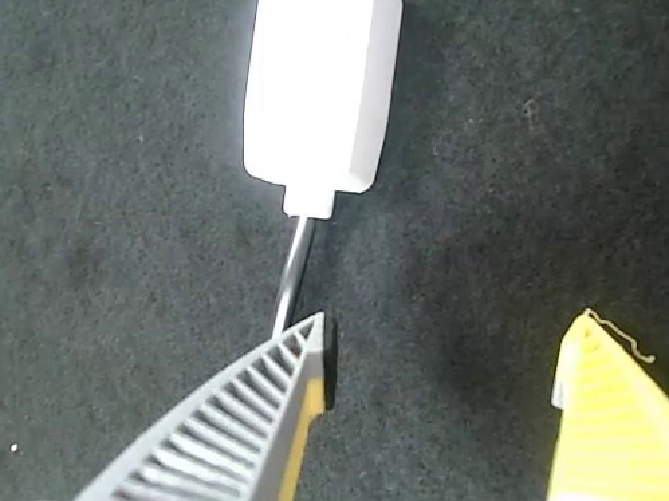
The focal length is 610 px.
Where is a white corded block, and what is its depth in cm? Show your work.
Location: (326, 30)
Opposite edges: (248, 77), (390, 95)
Size in the image = sqrt((390 - 248)^2 + (95 - 77)^2) = 143 px
True size: about 3.4 cm
Depth = focal length * true size / size in the image = 610 * 3.4 / 143 = 14.5 cm
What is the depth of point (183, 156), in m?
0.17
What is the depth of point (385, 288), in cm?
14.7
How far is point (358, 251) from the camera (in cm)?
15.0
